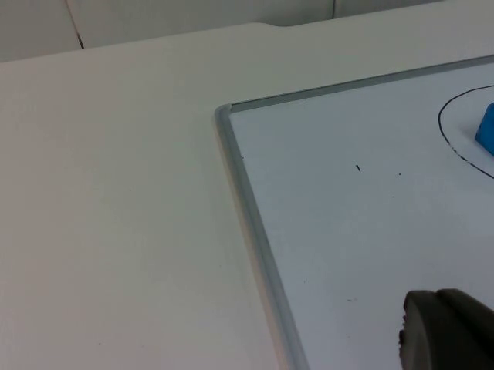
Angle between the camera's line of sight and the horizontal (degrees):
48 degrees
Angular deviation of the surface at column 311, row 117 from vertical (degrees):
90 degrees
